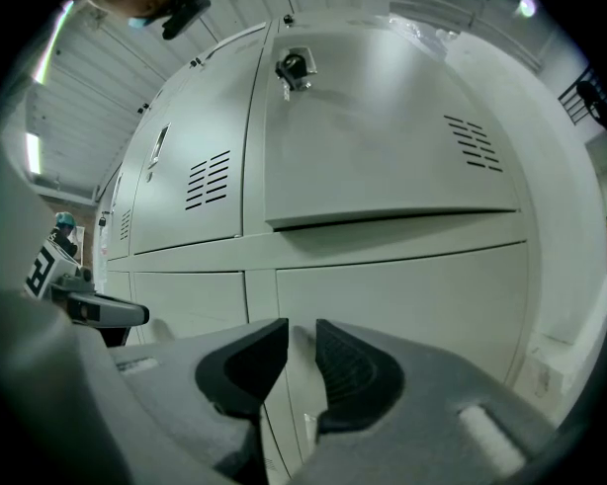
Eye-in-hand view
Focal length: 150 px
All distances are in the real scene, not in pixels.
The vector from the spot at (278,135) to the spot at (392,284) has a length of 15 cm.
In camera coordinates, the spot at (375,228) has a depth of 10 cm.
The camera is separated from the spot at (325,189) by 10 cm.
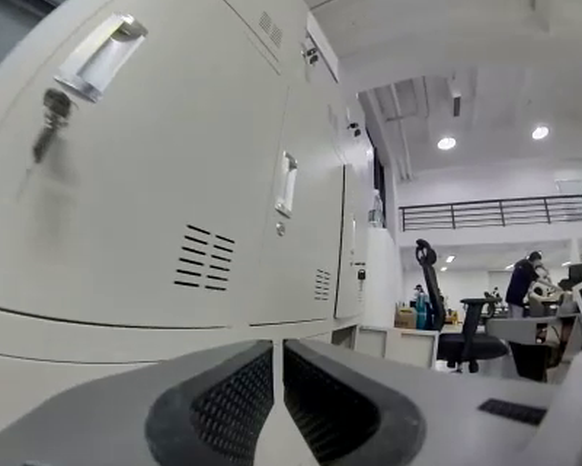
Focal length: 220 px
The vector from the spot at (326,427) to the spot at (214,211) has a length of 21 cm.
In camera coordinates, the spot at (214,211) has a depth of 23 cm.
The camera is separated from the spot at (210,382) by 6 cm.
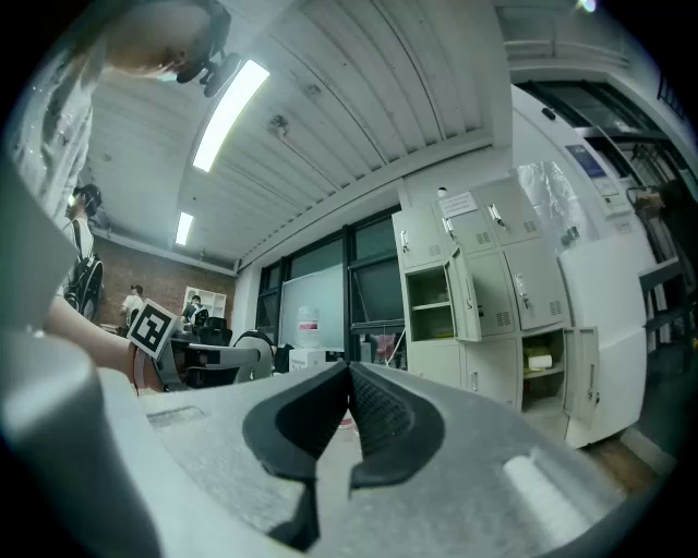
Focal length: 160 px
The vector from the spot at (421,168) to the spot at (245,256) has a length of 424 cm.
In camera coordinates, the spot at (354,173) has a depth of 193 cm.
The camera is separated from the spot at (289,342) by 270 cm.
